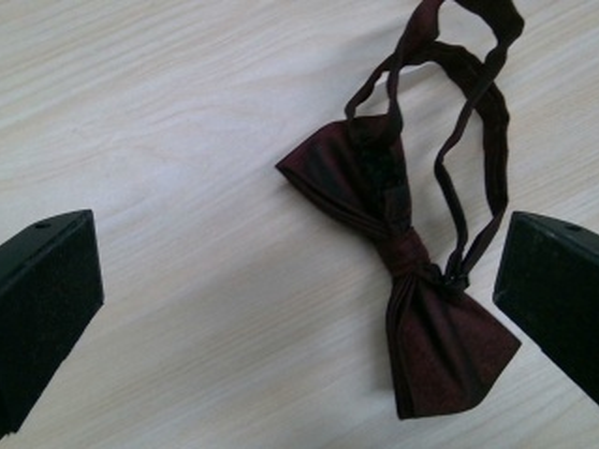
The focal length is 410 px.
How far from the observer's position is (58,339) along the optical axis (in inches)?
2.90

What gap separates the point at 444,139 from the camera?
0.187 m

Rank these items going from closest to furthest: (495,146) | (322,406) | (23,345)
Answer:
(23,345) → (322,406) → (495,146)

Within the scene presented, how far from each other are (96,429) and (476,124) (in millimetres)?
208

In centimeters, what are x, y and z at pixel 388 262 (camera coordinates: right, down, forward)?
(3.5, 1.5, 16.5)

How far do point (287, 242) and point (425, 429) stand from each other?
93 mm

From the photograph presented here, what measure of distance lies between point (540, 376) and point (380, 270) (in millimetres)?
77

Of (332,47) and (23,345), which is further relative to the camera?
(332,47)

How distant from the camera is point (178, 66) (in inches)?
7.27

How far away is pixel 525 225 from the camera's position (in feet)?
0.289

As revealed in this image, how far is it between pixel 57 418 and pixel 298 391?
0.097 m

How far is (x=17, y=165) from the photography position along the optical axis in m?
0.171

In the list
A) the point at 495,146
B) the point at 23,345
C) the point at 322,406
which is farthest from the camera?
the point at 495,146

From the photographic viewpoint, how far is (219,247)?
0.171m

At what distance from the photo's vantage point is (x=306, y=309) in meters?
0.169

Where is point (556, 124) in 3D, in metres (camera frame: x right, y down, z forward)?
(0.117, -0.046, 0.193)

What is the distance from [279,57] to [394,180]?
0.265 ft

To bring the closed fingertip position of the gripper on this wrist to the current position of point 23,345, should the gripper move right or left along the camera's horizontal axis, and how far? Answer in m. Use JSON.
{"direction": "left", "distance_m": 0.047}

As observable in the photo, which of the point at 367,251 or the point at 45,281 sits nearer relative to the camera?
the point at 45,281

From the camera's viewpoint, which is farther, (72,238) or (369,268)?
(369,268)

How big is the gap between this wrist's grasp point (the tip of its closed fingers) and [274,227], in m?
0.064

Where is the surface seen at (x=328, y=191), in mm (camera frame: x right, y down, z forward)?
(11, -13, 164)

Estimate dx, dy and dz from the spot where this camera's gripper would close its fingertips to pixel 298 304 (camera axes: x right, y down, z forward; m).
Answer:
(-0.002, 0.031, 0.058)

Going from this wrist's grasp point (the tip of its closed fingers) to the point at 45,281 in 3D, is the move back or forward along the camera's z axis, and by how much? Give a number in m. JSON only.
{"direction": "back", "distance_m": 0.043}

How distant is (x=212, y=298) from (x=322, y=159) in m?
0.073

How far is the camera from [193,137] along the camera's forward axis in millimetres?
179

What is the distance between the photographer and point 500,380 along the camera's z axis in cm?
17.1
